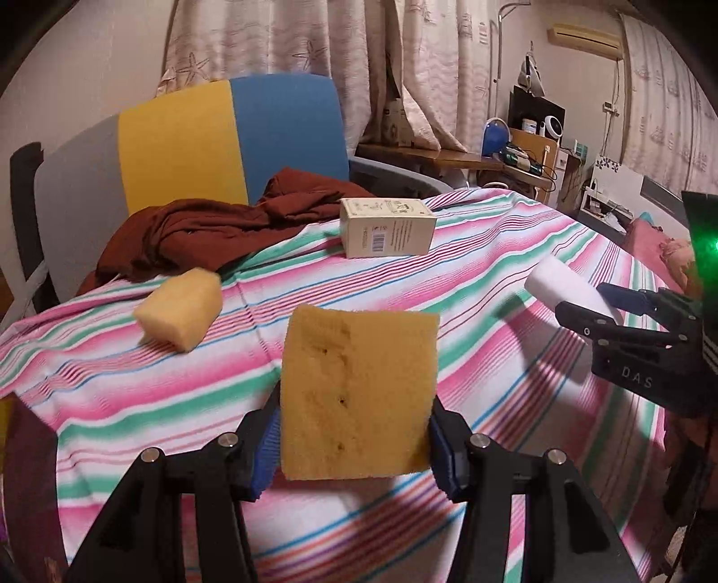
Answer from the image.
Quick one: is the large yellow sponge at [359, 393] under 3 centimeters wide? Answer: no
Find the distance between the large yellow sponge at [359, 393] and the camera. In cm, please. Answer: 9.5 centimeters
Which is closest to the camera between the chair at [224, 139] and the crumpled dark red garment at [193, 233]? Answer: the crumpled dark red garment
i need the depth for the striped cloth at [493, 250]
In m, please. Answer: 0.320 meters
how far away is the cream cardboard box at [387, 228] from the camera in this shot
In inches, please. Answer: 11.0 inches
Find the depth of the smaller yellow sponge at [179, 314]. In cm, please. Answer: 16.8 centimeters
